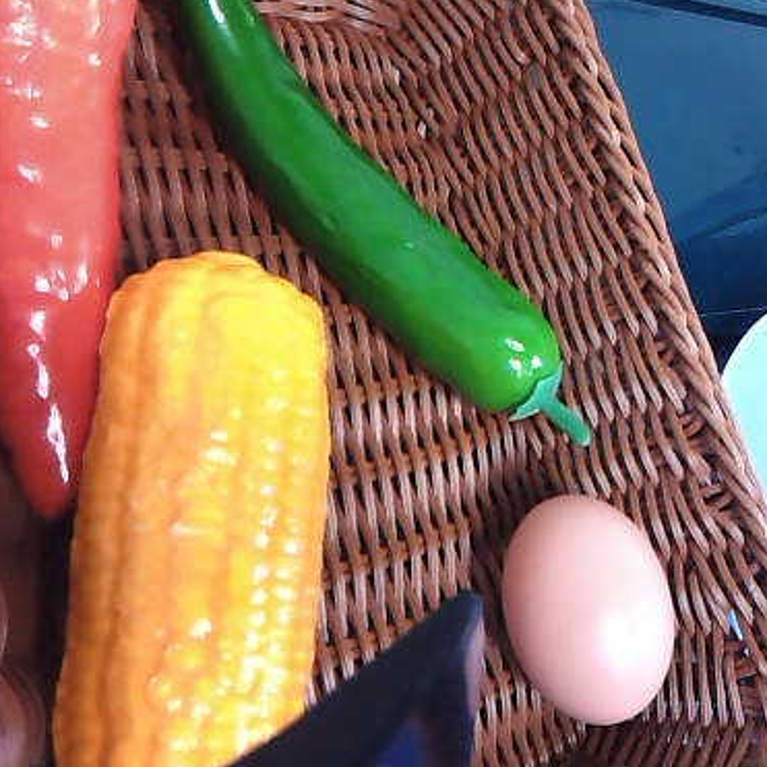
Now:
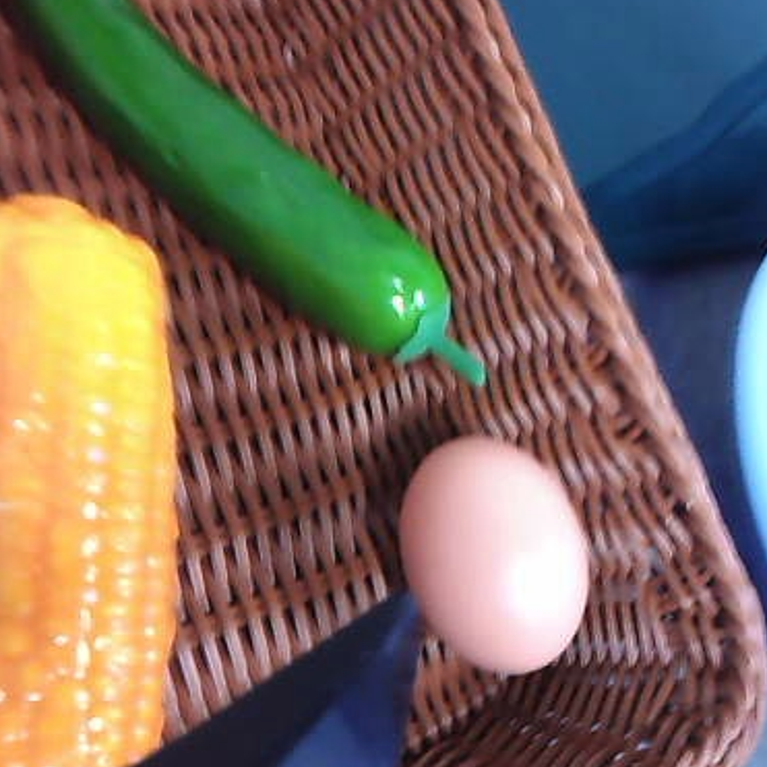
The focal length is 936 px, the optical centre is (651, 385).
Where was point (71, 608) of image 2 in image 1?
[240, 629]
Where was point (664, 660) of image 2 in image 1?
[738, 723]
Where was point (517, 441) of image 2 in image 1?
[610, 500]
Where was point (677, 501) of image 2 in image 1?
[760, 568]
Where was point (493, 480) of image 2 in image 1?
[589, 536]
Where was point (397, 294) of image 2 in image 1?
[517, 358]
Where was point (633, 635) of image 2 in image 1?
[709, 697]
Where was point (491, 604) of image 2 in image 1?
[587, 654]
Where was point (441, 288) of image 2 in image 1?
[555, 354]
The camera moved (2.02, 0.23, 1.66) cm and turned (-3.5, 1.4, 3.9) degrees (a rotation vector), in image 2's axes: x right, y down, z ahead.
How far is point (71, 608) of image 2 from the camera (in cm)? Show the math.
Match in image 1: (240, 629)
Lens distortion: small
Corrected for the turn = (240, 629) rotated by (3.5, -1.4, -3.9) degrees = (234, 599)
Shift in x = 234 - 71 = 163 px
Pixels from centre = 234 - 651 = -417 px
Depth = (focal length * move right - pixels from centre * move ahead) / shift = (936 * 2.02 - (-417) * 1.66) / 163 = (1890.72 - (-692.22)) / 163 = 2582.94 / 163 = 15.8 cm
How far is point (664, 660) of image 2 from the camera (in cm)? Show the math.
Match in image 1: (738, 723)
Lens distortion: small
Corrected for the turn = (738, 723) rotated by (3.5, -1.4, -3.9) degrees = (734, 653)
Shift in x = 734 - 664 = 70 px
Pixels from centre = 734 - 651 = 83 px
Depth = (focal length * move right - pixels from centre * move ahead) / shift = (936 * 2.02 - 83 * 1.66) / 70 = (1890.72 - 137.78) / 70 = 1752.94 / 70 = 25.0 cm
